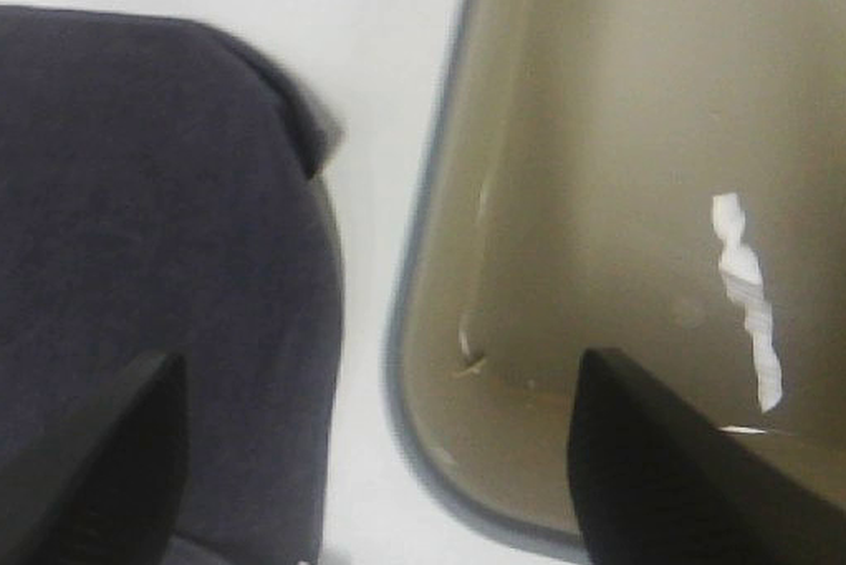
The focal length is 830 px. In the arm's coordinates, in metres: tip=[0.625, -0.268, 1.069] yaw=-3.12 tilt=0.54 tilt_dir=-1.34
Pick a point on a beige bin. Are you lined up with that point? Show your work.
Beige bin: pixel (666, 183)
Where the gripper would land: (436, 352)
Error right in the picture: about 0.119 m
Error up in the picture: about 0.086 m
Picture right, in the arm's axes = (cos(yaw), sin(yaw)) = (cos(-3.12), sin(-3.12)) = (-1.000, -0.022)
Picture up, in the arm's axes = (-sin(yaw), cos(yaw)) = (0.022, -1.000)
Move = error right * picture right + error up * picture up = 0.119 * (-1.000, -0.022) + 0.086 * (0.022, -1.000) = (-0.117, -0.089) m
New position = tip + move = (0.625, -0.268) + (-0.117, -0.089) = (0.508, -0.357) m
Length of the move = sqrt((-0.117)^2 + (-0.089)^2) = 0.147 m
Lined up (within 0.02 m)? 0.147 >= 0.02, so no
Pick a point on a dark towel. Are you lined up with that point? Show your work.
Dark towel: pixel (81, 194)
Where the gripper would land: (436, 352)
Error right in the picture: about -0.202 m
Error up in the picture: about 0.087 m
Picture right, in the arm's axes = (cos(yaw), sin(yaw)) = (cos(-3.12), sin(-3.12)) = (-1.000, -0.022)
Picture up, in the arm's axes = (-sin(yaw), cos(yaw)) = (0.022, -1.000)
Move = error right * picture right + error up * picture up = -0.202 * (-1.000, -0.022) + 0.087 * (0.022, -1.000) = (0.204, -0.083) m
New position = tip + move = (0.625, -0.268) + (0.204, -0.083) = (0.829, -0.351) m
Length of the move = sqrt(0.204^2 + (-0.083)^2) = 0.220 m
Lined up (within 0.02 m)? 0.220 >= 0.02, so no
